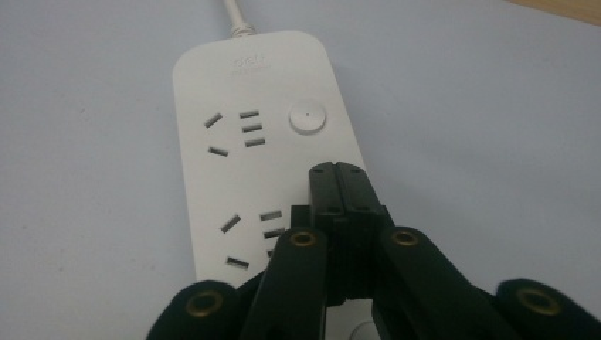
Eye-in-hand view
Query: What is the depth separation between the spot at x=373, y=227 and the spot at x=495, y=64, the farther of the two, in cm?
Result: ~10.2cm
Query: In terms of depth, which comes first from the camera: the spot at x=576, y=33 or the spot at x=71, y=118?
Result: The spot at x=71, y=118
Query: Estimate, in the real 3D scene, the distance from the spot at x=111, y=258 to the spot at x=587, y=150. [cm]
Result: ~23.7cm
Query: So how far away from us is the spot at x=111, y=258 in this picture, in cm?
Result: ~13.2cm
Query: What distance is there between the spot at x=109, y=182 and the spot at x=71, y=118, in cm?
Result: ~4.3cm
